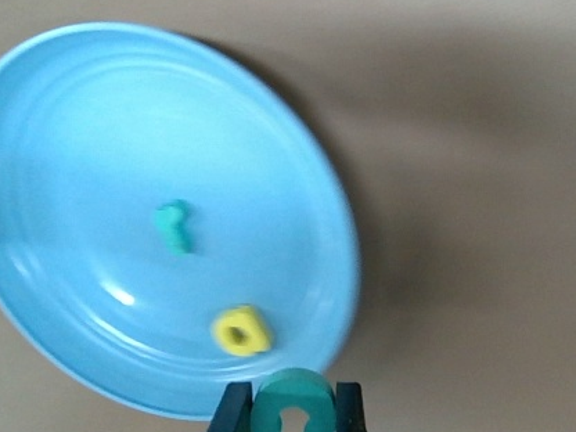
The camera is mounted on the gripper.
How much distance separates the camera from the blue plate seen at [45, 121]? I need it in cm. 25.7
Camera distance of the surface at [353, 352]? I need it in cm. 27.0
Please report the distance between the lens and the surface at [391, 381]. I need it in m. 0.271
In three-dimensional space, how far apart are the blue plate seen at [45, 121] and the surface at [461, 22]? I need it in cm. 19.0
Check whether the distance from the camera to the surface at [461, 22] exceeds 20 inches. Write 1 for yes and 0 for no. 0
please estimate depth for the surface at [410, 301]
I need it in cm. 25.0
